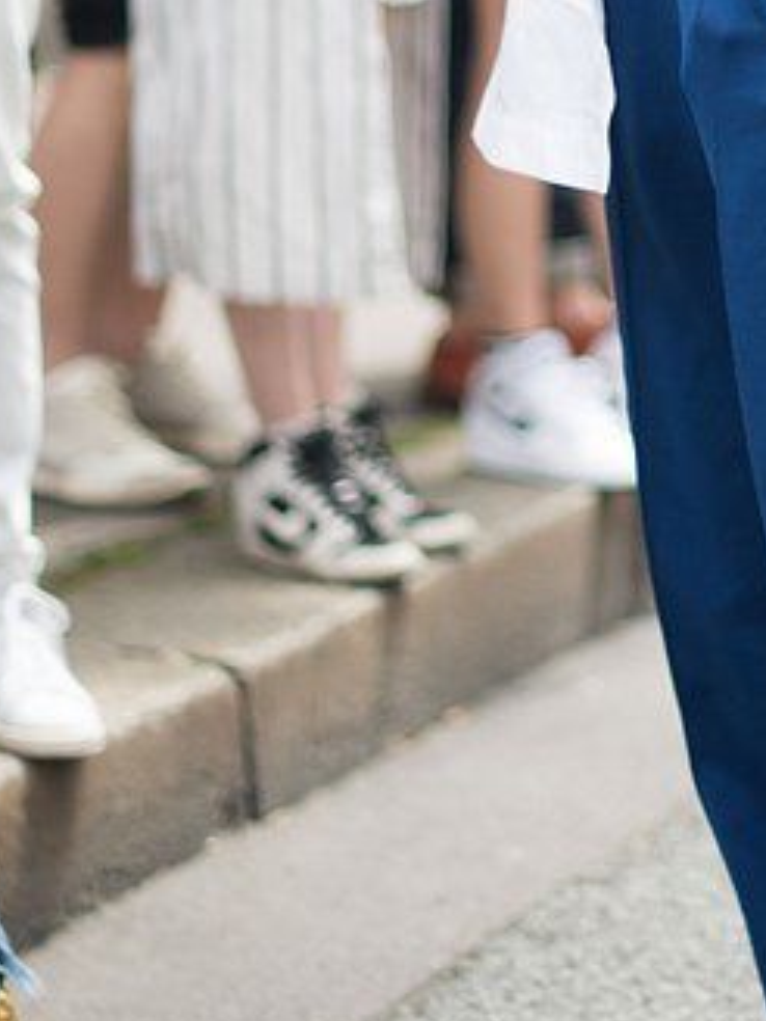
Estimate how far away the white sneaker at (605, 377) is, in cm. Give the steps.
Edges: (614, 324), (625, 422)
Physical size across the view ≈ 14.4 cm
Size in the image = √((625 - 614)² + (422 - 324)²) = 99 px
Focal length ≈ 3940 px
Depth = focal length · physical size / size in the image = 3940 · 14.4 / 99 = 573.1 cm
